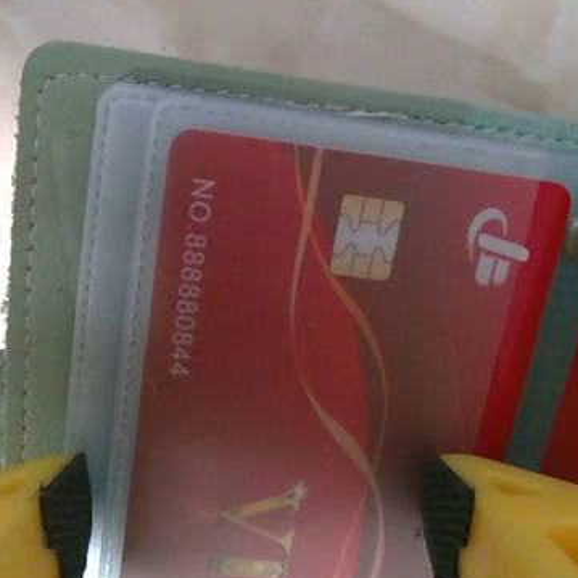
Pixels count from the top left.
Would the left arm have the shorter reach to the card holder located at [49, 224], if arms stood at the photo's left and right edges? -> yes
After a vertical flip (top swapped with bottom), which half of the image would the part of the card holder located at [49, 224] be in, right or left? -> left
